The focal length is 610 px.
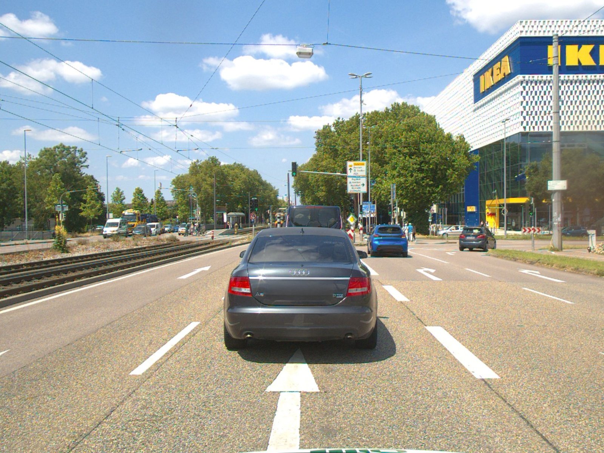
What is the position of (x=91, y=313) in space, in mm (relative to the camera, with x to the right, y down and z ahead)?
(-3504, 1390, 10324)

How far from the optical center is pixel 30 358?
701 cm

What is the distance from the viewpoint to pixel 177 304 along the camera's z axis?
11495mm

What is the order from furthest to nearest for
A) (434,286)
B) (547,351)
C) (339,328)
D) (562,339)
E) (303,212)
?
(303,212) > (434,286) > (562,339) > (547,351) > (339,328)

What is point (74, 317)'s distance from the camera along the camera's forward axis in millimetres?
9951

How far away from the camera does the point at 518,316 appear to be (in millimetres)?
10005

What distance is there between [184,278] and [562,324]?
10671mm

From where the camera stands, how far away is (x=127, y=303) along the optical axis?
11.6 metres

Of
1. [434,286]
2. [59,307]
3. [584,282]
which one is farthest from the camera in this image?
[584,282]

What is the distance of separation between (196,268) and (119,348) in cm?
1305

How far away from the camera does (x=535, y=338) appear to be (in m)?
8.06

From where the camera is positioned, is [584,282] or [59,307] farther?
[584,282]

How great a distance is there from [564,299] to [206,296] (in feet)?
24.0

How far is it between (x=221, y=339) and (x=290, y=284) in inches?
74.6

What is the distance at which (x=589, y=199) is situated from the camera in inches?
3043

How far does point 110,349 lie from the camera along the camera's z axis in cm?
748

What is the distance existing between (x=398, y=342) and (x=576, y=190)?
2999 inches

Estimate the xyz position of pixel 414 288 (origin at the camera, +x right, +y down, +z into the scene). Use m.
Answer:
(2.67, 1.40, 14.43)

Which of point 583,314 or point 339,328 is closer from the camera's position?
point 339,328

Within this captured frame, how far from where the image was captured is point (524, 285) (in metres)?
15.3

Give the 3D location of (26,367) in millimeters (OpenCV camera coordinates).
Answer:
(-2914, 1426, 6587)

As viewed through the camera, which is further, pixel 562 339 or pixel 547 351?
pixel 562 339

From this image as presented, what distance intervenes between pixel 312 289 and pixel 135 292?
301 inches
